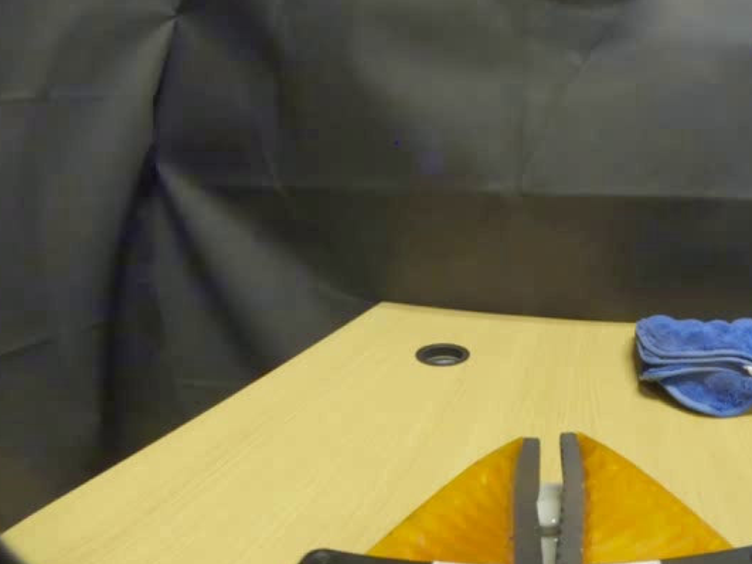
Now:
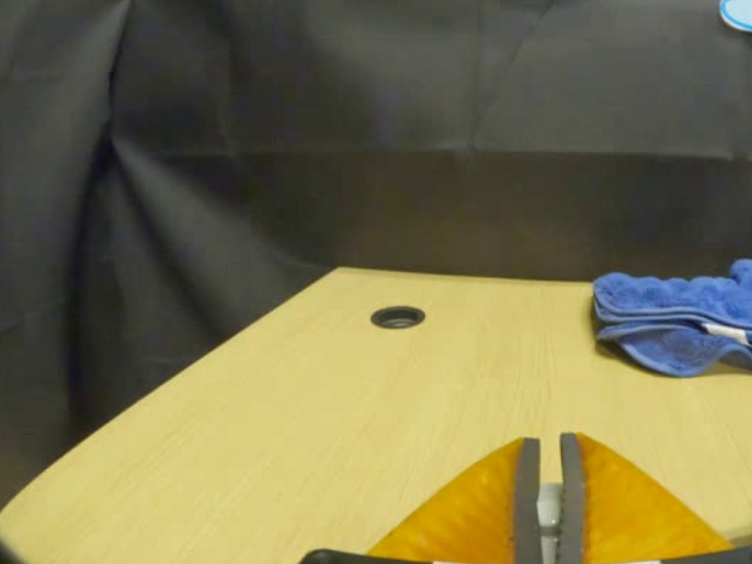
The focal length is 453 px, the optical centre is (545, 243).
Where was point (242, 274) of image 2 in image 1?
[287, 304]
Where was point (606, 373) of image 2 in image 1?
[649, 413]
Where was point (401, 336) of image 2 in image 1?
[445, 373]
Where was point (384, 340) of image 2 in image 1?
[428, 377]
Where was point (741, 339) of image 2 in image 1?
out of view
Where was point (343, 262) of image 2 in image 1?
[388, 298]
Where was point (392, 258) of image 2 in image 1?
[438, 296]
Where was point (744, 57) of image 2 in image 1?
out of view
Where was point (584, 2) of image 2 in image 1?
[627, 41]
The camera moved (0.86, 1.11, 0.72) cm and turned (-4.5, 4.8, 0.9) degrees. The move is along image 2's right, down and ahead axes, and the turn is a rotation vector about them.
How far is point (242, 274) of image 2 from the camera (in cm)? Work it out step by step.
In image 1: (287, 304)
Lens distortion: too large to triangulate
Depth ≈ 54.5 cm
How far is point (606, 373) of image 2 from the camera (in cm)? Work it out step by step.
In image 1: (649, 413)
Lens distortion: too large to triangulate
Depth ≈ 36.4 cm
